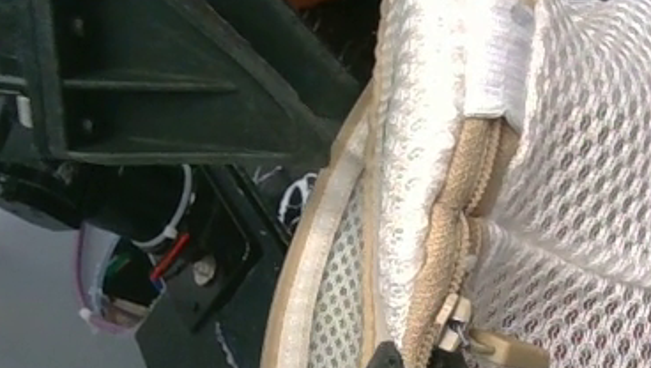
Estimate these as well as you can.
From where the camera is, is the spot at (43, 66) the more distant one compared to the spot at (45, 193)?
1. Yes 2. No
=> 2. No
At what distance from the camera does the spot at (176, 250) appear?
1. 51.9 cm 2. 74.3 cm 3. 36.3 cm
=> 1. 51.9 cm
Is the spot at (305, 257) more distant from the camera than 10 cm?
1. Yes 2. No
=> 1. Yes
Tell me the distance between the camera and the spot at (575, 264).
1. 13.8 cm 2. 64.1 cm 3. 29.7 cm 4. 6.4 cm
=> 1. 13.8 cm
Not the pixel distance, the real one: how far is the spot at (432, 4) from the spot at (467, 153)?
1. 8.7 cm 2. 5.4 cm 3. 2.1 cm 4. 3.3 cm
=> 4. 3.3 cm
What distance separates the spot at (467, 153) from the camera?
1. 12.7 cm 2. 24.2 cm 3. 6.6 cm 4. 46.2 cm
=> 1. 12.7 cm
